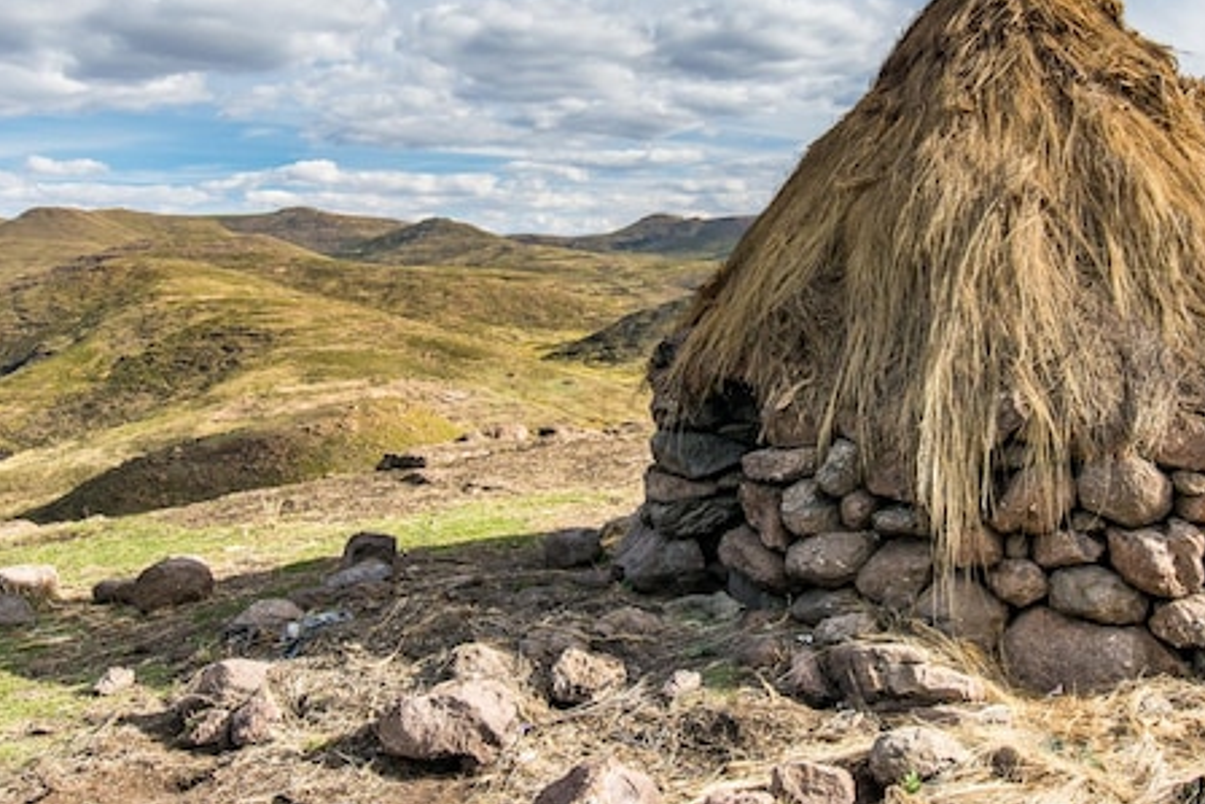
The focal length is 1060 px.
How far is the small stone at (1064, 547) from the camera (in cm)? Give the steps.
Edge pixels: (1032, 555), (1104, 546)
Real size ≈ 40.7 cm
Size in pixels = √((1104 - 1032)² + (555 - 546)²) = 73 px
Distance = focal length × real size / size in pixels = 1060 × 40.7 / 73 = 591.0 cm
